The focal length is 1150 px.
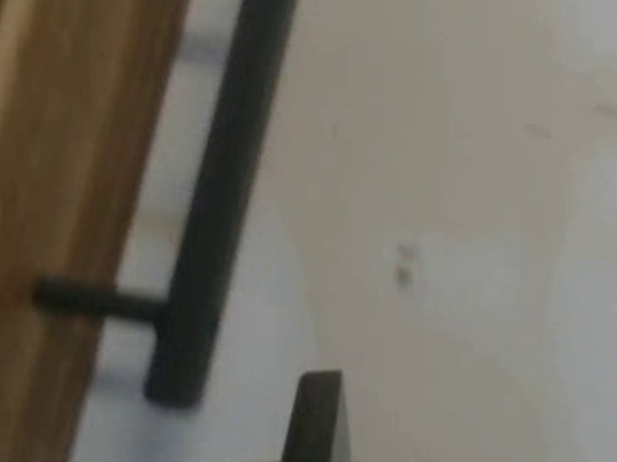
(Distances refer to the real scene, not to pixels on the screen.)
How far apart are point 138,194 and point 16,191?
0.091 m

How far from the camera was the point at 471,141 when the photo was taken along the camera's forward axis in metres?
0.414

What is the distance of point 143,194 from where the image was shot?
42.5cm

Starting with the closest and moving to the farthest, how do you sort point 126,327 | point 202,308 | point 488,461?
point 202,308 → point 488,461 → point 126,327

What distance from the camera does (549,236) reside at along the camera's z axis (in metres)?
0.400

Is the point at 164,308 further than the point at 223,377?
No

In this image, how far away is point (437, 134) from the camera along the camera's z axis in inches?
16.44

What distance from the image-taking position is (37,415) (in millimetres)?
375

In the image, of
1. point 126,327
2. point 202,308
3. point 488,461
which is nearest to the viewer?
point 202,308

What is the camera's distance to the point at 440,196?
411 millimetres

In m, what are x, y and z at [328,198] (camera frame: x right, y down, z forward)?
(0.007, -0.012, 0.418)

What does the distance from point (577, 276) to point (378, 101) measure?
0.322 ft

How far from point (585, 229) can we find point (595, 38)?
0.073 metres

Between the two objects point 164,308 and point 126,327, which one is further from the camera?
point 126,327

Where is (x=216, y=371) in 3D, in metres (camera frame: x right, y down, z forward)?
(-0.032, 0.049, 0.408)

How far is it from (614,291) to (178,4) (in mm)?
190

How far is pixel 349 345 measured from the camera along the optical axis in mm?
402

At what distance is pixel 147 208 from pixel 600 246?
0.535 ft

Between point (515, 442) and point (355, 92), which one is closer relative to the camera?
point (515, 442)

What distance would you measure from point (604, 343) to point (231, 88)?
0.152 metres

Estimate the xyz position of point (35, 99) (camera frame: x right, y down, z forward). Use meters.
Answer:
(-0.077, -0.037, 0.332)

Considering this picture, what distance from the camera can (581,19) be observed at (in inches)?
16.54

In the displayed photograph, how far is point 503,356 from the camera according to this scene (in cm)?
39.1
